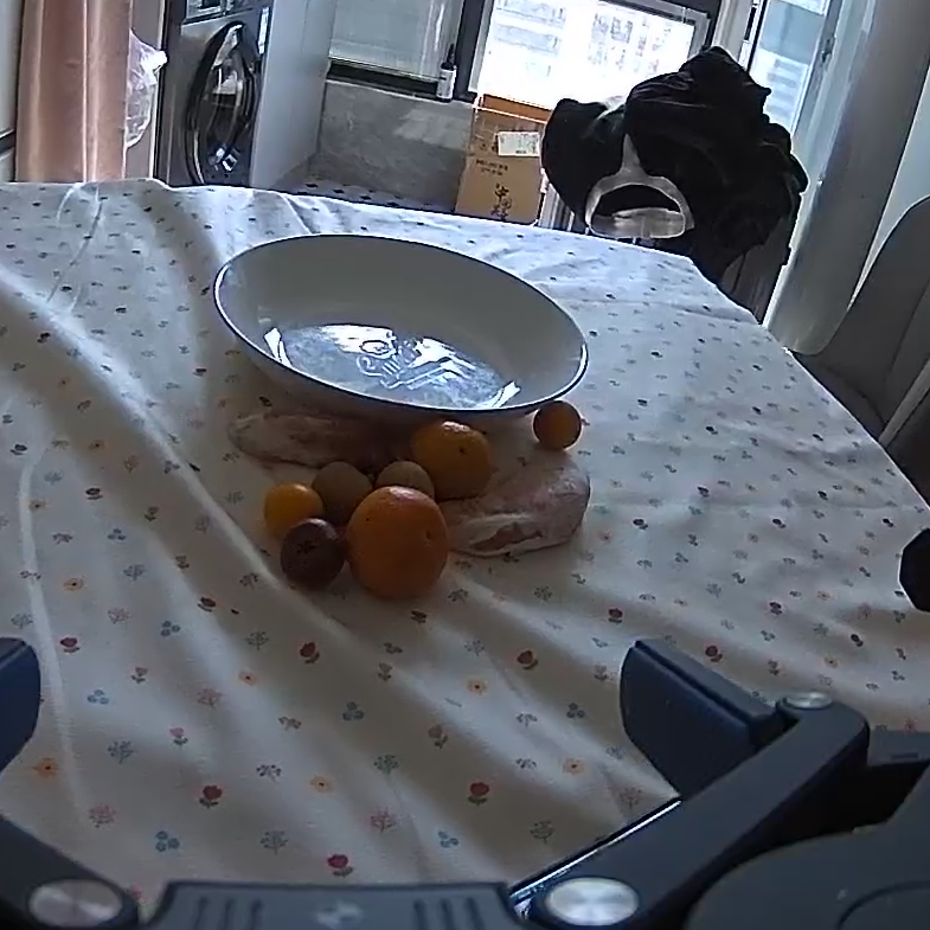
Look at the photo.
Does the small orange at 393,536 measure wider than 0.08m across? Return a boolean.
False
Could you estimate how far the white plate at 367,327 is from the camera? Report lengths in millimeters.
522mm.
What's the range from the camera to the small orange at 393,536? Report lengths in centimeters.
33.1cm.
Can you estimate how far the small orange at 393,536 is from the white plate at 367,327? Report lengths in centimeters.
21.7cm.
